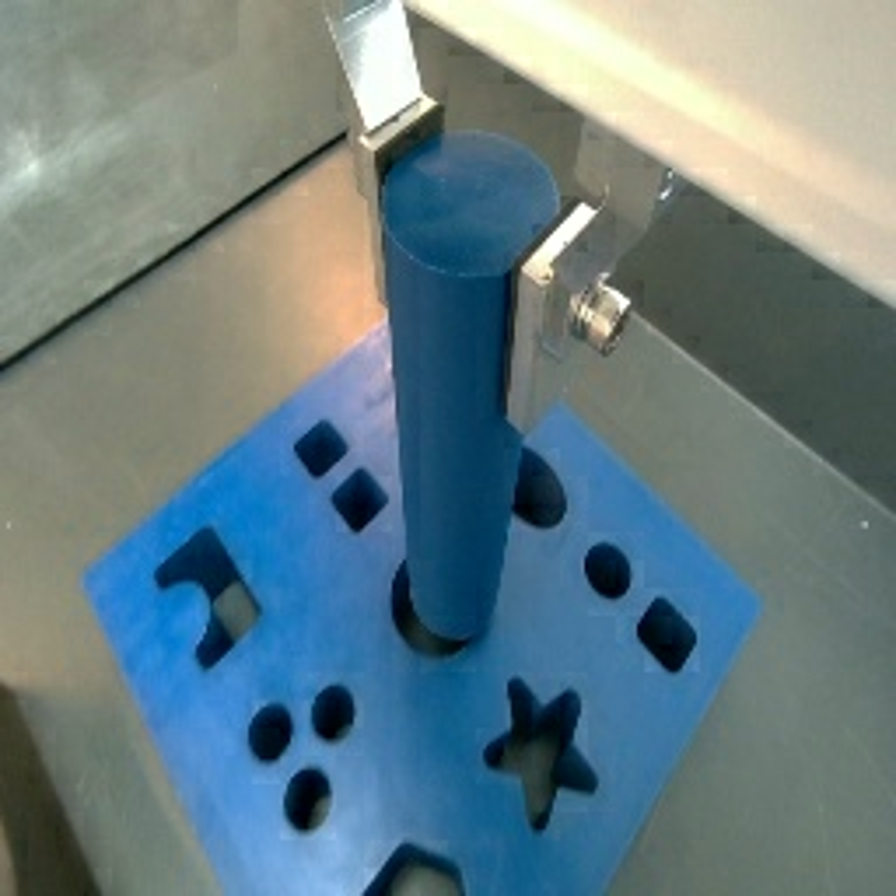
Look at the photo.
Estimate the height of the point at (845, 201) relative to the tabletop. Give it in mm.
Approx. 243 mm
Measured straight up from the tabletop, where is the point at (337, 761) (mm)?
Approx. 50 mm
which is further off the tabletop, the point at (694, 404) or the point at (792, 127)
The point at (792, 127)
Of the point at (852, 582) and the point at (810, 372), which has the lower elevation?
The point at (852, 582)
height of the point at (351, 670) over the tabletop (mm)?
Approx. 50 mm
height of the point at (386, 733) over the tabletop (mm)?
Approx. 50 mm
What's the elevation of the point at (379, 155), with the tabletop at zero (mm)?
Approx. 215 mm
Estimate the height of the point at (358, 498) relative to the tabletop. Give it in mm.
Approx. 34 mm
